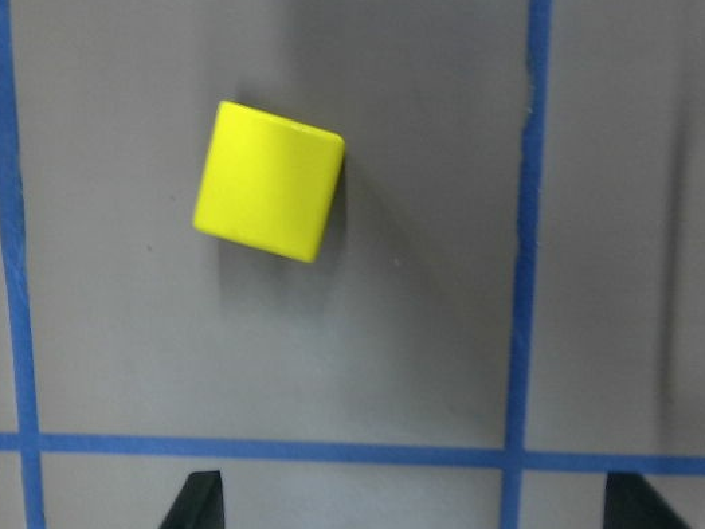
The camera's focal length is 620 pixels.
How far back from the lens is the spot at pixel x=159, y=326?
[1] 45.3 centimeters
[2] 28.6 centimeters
[2] 28.6 centimeters
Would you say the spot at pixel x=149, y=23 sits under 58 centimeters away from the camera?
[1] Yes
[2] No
[1] Yes
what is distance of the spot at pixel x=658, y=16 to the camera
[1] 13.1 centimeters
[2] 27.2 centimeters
[2] 27.2 centimeters
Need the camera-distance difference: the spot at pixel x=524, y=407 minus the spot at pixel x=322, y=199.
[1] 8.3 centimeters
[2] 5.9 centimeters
[2] 5.9 centimeters
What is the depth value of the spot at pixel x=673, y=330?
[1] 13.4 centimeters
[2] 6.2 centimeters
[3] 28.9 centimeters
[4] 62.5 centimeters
[3] 28.9 centimeters
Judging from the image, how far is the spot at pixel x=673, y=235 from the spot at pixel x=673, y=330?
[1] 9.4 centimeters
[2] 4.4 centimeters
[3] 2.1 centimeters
[2] 4.4 centimeters
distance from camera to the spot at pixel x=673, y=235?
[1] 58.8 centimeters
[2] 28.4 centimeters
[2] 28.4 centimeters
